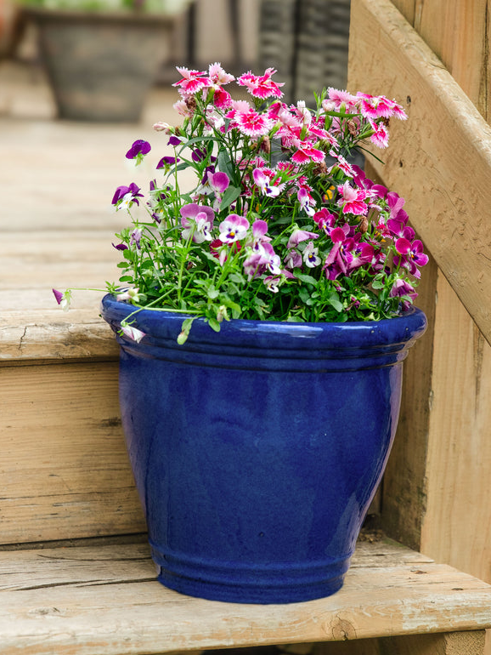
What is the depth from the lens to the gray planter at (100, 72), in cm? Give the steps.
Edge pixels: (30, 19), (173, 19)
Actual size parallel to the image plane: about 37.2 cm
Size in pixels = 173 - 30 = 143 px
Focal length: about 2800 px
Distance = focal length * actual size / size in pixels = 2800 * 37.2 / 143 = 728.4 cm
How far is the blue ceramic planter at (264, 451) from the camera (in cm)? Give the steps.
Edge pixels: (101, 314), (423, 314)
Actual size parallel to the image plane: about 29.3 cm
Size in pixels = 423 - 101 = 322 px
Distance = focal length * actual size / size in pixels = 2800 * 29.3 / 322 = 254.8 cm
